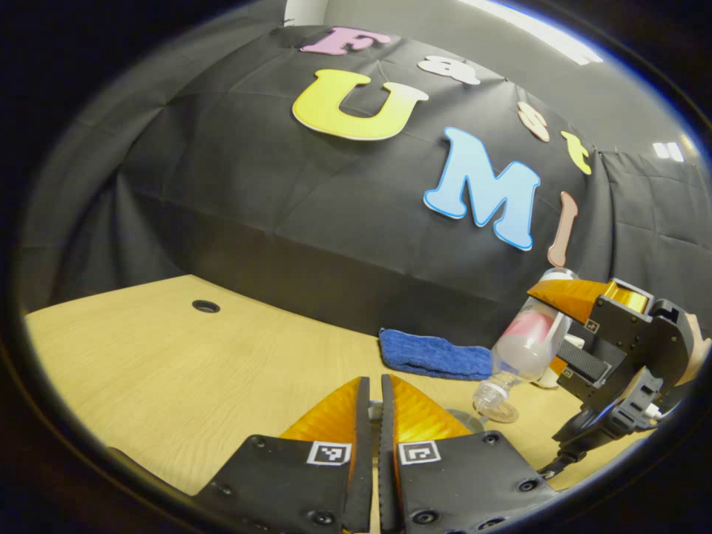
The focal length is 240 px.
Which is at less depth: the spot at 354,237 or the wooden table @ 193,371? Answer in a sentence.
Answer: It's the wooden table @ 193,371.
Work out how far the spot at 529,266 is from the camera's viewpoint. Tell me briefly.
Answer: Depth: 0.602 m.
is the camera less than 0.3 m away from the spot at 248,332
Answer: No.
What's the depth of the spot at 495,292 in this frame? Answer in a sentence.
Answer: It's about 0.592 m away.
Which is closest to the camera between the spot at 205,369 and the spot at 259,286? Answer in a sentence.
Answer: Pretty sure it's the spot at 205,369.
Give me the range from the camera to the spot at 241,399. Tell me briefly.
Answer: Roughly 0.196 m.
